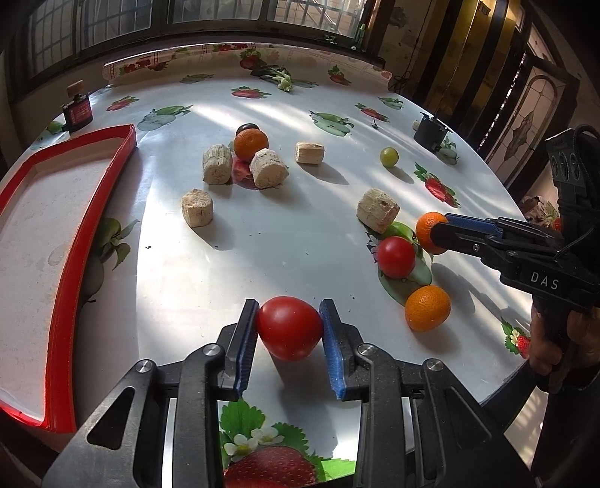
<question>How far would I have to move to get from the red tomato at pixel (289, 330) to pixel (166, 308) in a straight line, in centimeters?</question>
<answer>8.1 cm</answer>
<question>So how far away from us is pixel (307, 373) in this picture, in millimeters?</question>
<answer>120 mm</answer>
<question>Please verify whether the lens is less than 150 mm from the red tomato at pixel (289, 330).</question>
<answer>Yes</answer>
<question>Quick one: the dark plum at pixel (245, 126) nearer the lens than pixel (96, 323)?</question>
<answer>No</answer>
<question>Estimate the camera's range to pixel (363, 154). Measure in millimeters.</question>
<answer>284 mm</answer>
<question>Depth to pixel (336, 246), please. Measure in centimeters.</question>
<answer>18.0 cm</answer>
